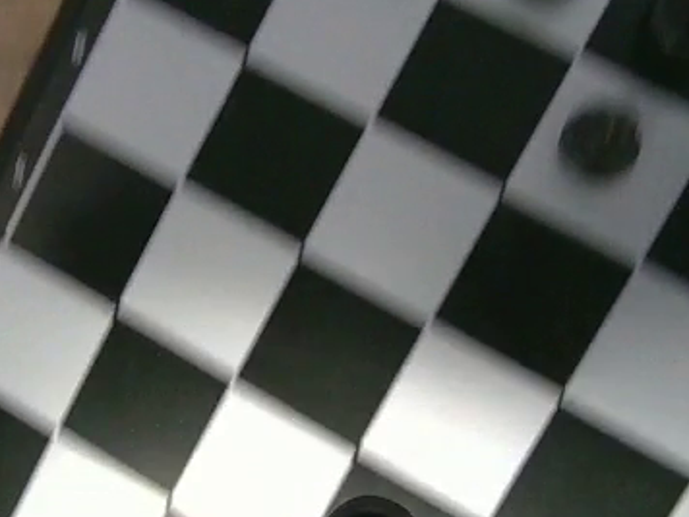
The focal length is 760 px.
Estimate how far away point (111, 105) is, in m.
0.171
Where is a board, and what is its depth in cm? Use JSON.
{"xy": [281, 266], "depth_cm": 16.6}
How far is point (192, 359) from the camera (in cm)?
17.0
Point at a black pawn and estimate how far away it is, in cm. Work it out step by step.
Pixel: (599, 140)
Edge pixels: (559, 148), (640, 138)
Size in pixels = √((640 - 559)² + (148 - 138)²) = 82 px
Actual size ≈ 1.6 cm
Depth = focal length × actual size / size in pixels = 760 × 1.6 / 82 = 14.8 cm
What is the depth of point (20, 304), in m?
0.176
